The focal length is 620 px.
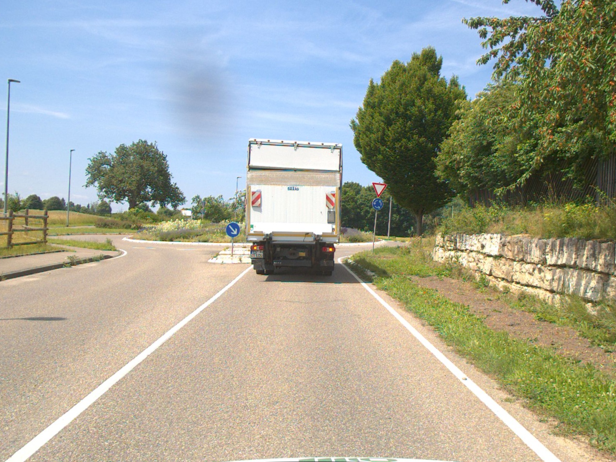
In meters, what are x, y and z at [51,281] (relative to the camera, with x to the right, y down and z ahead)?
(-6.26, 1.17, 15.24)

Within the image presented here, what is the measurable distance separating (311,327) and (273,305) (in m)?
2.49

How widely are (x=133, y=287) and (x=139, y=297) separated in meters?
1.74

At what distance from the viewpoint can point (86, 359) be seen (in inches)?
266

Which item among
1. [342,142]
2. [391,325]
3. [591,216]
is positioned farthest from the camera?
[342,142]

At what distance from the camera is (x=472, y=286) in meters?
16.6

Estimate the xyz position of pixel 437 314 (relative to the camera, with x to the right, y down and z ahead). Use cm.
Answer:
(223, 136, 1064)

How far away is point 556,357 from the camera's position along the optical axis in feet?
23.2

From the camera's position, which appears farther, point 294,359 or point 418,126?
point 418,126

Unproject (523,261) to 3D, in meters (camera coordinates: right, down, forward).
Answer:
(4.87, 0.66, 14.02)

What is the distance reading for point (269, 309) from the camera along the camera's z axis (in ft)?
36.3

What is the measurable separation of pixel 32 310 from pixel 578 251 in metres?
9.61

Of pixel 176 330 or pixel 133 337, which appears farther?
pixel 176 330

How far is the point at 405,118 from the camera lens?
32.0m

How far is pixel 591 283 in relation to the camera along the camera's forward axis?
10.8 m

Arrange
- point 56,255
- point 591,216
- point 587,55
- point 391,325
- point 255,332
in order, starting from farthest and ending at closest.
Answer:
point 56,255, point 591,216, point 391,325, point 255,332, point 587,55

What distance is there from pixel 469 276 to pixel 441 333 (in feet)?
29.3

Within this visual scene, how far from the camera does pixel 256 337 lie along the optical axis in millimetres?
8325

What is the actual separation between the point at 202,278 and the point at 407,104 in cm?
1811

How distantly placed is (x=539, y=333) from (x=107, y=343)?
243 inches

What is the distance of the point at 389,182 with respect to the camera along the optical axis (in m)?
33.6

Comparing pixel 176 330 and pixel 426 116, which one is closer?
pixel 176 330

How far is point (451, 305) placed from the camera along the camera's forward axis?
11753 millimetres
